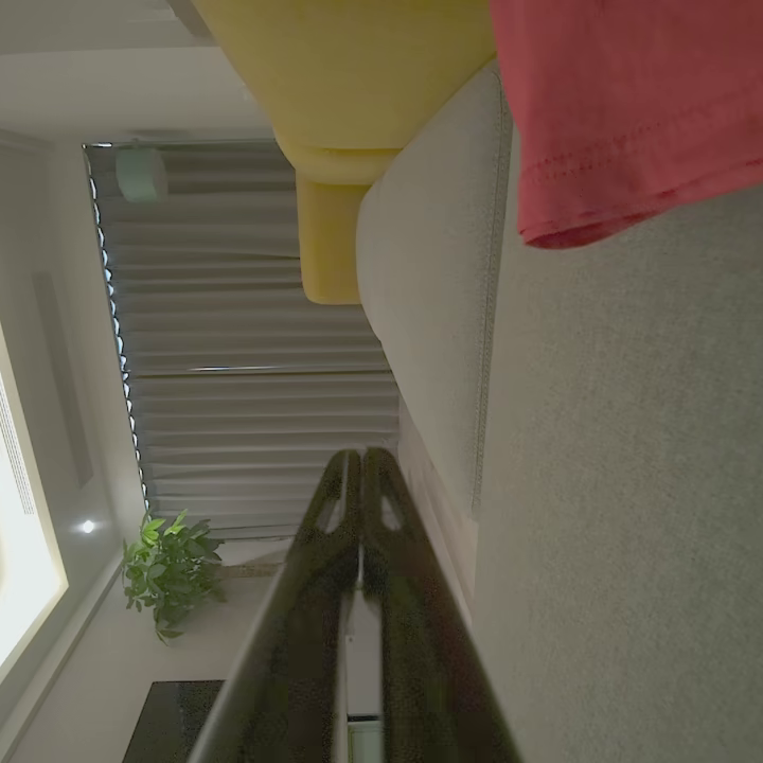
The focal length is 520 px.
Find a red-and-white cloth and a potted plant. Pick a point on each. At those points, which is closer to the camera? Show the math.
Red-and-white cloth: pixel (682, 99), depth ≈ 11.7 cm
Potted plant: pixel (170, 570), depth ≈ 330.6 cm
Depths: 11.7 < 330.6
Answer: red-and-white cloth
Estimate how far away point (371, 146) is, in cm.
137.3
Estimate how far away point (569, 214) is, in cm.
14.5
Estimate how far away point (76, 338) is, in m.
3.636
